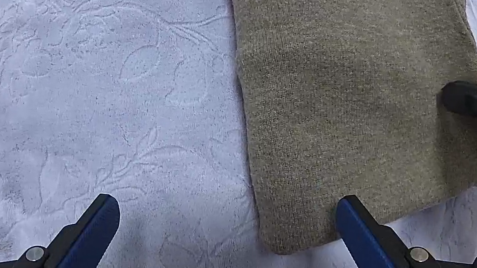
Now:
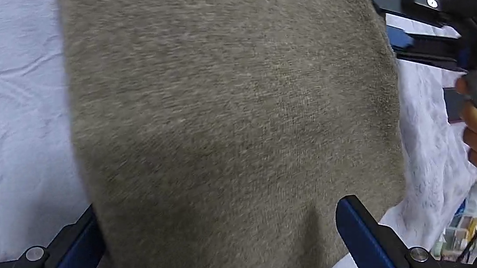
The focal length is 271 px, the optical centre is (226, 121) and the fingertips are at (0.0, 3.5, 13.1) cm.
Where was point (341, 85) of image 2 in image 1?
[428, 55]
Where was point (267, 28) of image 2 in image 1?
[365, 2]
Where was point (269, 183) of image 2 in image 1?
[369, 108]
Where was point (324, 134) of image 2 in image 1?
[416, 88]
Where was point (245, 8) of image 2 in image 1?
out of view
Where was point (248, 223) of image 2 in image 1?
[352, 135]
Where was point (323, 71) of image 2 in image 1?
[411, 40]
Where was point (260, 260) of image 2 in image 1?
[358, 172]
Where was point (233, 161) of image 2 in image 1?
[343, 78]
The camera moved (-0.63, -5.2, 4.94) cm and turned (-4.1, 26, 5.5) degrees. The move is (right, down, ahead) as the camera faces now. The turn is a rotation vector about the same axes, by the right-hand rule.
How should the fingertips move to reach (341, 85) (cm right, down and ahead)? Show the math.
In image 1: (428, 55)
Lens distortion: too large to triangulate
Estimated depth ≈ 15.3 cm
Right of the camera ≈ 7.0 cm
Down from the camera ≈ -2.1 cm
Offset = (right, down, depth) − fingertips = (7.0, -2.1, 15.3) − (0.0, 3.5, 13.1) = (7.0, -5.6, 2.2) cm
Between the fingers? no
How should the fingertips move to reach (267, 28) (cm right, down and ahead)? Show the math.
In image 1: (365, 2)
Lens distortion: too large to triangulate
Estimated depth ≈ 12.3 cm
Right of the camera ≈ 2.0 cm
Down from the camera ≈ -4.4 cm
Offset = (right, down, depth) − fingertips = (2.0, -4.4, 12.3) − (0.0, 3.5, 13.1) = (2.0, -7.9, -0.8) cm
Between the fingers? no
